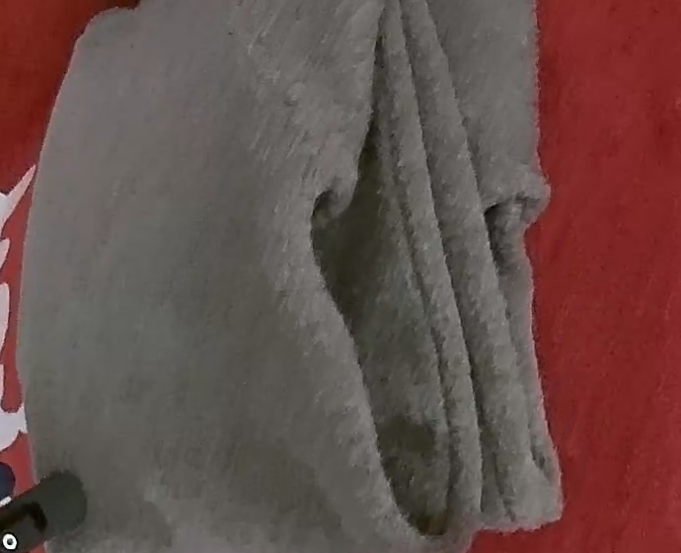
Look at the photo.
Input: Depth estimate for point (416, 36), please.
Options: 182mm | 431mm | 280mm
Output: 182mm
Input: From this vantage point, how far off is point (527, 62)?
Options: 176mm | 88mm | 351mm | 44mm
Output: 176mm
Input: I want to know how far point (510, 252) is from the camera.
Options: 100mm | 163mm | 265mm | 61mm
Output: 163mm
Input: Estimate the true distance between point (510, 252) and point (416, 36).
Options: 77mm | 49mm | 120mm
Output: 77mm
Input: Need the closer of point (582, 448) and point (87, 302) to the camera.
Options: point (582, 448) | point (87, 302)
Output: point (582, 448)
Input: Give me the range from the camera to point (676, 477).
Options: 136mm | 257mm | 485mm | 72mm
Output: 136mm
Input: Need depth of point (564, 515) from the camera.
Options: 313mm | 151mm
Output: 151mm
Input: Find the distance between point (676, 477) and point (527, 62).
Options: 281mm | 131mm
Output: 131mm
